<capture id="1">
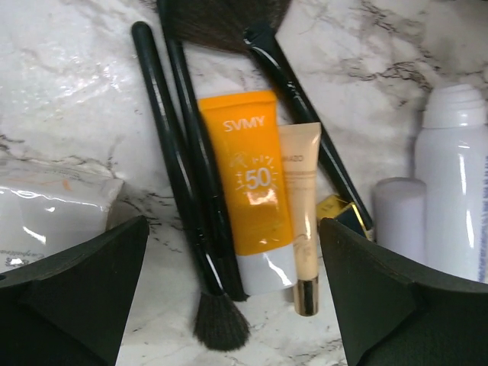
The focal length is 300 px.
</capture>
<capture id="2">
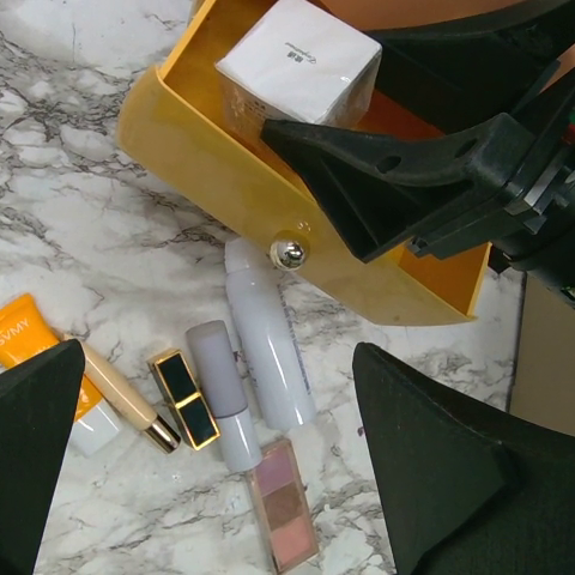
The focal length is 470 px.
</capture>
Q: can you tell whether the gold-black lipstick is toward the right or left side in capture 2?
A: left
